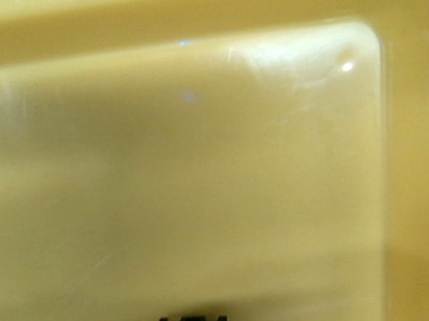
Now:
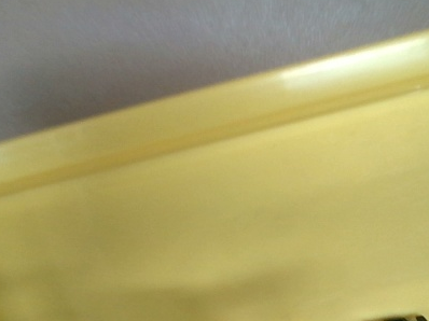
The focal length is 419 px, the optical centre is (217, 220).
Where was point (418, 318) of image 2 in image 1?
[221, 318]
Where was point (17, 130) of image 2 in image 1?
out of view
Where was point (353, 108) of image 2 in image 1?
[129, 48]
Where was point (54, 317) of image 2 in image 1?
out of view
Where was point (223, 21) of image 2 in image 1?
out of view
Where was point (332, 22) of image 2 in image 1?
out of view
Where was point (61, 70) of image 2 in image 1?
out of view
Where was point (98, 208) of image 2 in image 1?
out of view
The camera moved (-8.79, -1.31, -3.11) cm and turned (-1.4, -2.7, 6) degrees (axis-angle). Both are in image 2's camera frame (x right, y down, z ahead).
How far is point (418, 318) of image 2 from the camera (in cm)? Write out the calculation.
Same point in image 1: (221, 318)
Lens distortion: small
With the camera's turn undone = (221, 318) rotated by (1.4, 2.7, -6) degrees = (250, 305)
Disparity in x = 250 − 418 = -168 px
Pixels from centre = 250 − 217 = 33 px
Depth = (focal length × move right − pixels from centre × move ahead) / disparity = (419 × (-8.79) − 33 × (-3.11)) / (-168) = (-3683.01 − (-102.63)) / (-168) = -3580.38 / (-168) = 21.3 cm
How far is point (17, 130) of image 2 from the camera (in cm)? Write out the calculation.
Same point in image 1: out of view, so can't triangulate
Estimated depth ≈ 17.9 cm
